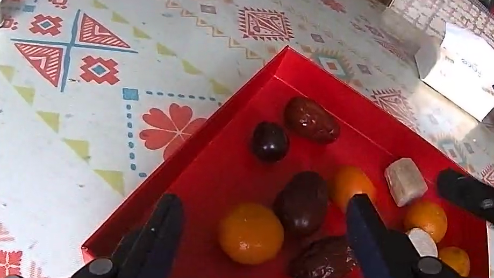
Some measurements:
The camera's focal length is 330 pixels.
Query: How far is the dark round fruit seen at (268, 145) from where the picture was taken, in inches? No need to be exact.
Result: ~9 in
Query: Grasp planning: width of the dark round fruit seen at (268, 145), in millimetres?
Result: ~25 mm
